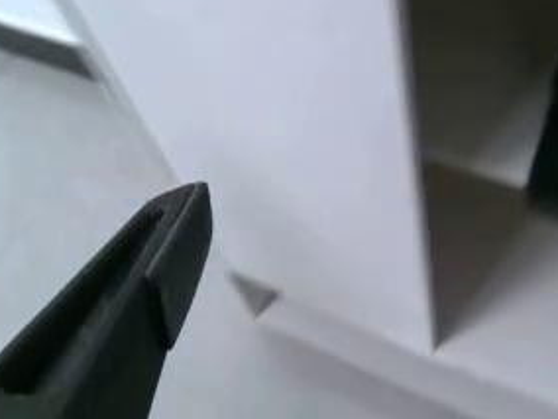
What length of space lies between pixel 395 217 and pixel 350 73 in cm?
14.5

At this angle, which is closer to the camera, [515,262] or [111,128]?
[515,262]

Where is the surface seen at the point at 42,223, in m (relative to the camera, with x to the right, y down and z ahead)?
(-0.385, 0.025, 1.172)

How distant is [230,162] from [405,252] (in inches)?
6.69

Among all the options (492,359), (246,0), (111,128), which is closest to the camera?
(246,0)

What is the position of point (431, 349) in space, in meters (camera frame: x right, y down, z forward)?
(0.162, 0.150, 0.668)

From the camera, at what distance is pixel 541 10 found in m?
0.582

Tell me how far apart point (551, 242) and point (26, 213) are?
0.878 metres

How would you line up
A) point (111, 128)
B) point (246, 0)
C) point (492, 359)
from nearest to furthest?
point (246, 0)
point (492, 359)
point (111, 128)

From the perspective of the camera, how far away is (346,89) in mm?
412

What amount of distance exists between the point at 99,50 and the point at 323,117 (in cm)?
20.0

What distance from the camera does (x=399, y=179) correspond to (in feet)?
1.506

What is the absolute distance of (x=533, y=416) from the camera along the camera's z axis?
738 millimetres

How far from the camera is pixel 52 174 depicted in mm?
1232

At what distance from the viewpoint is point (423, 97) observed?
0.563 m

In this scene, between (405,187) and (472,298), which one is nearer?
(405,187)

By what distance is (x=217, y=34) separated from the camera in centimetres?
44.3

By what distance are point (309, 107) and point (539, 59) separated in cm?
24.1

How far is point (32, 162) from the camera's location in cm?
126.0

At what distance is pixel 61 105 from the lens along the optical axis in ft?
4.346

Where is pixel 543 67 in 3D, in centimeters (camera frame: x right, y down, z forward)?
(23.3, -12.7, 54.3)

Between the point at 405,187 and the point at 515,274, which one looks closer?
the point at 405,187

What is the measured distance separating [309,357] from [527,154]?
49.5 centimetres
